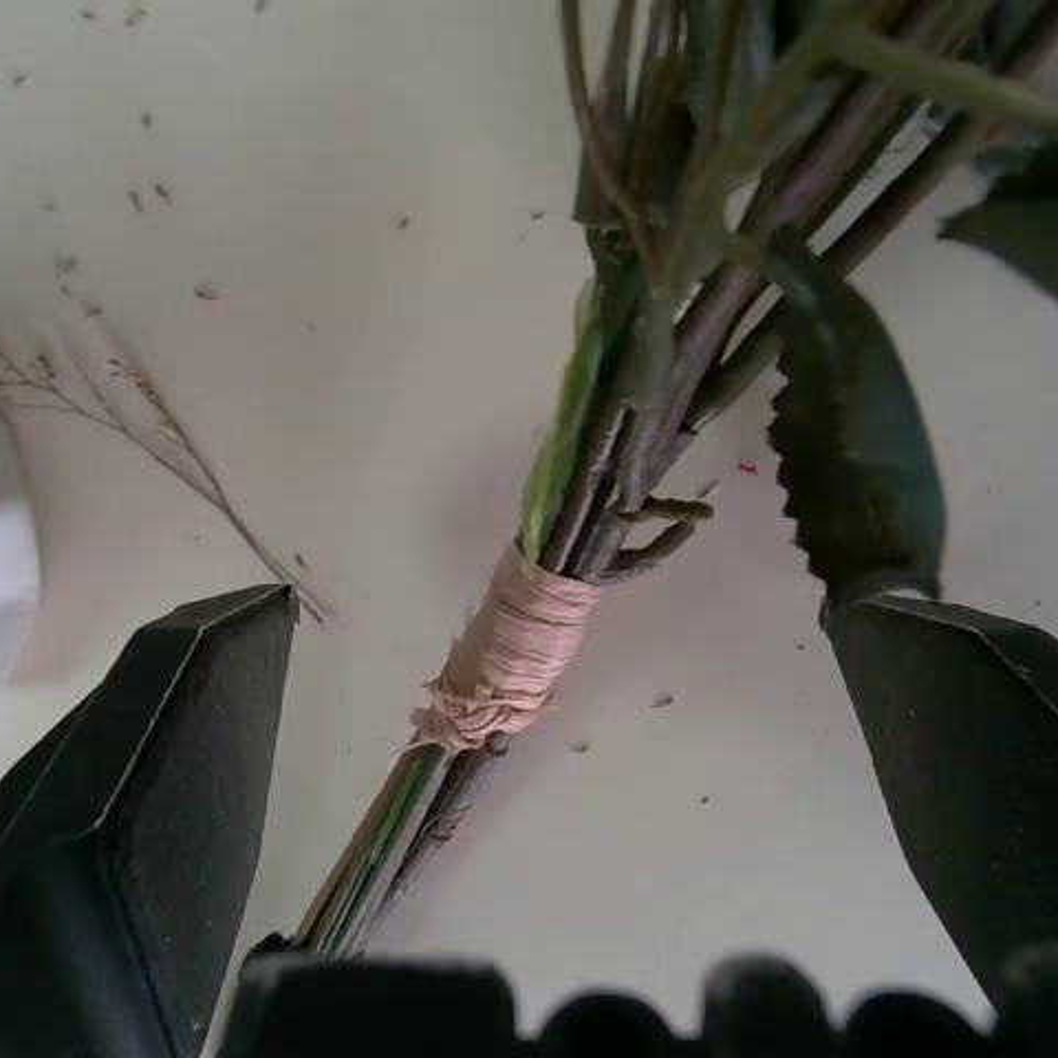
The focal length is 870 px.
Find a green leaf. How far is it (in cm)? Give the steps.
Location: (854, 534)
Opposite edges: (811, 255), (882, 589)
Span in pixels = √((882 - 811)² + (589 - 255)²) = 341 px
Real span ≈ 3.7 cm
Depth = focal length · real span / span in pixels = 870 · 3.7 / 341 = 9.4 cm
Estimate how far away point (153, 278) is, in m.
0.136
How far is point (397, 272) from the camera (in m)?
0.122
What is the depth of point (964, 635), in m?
0.079
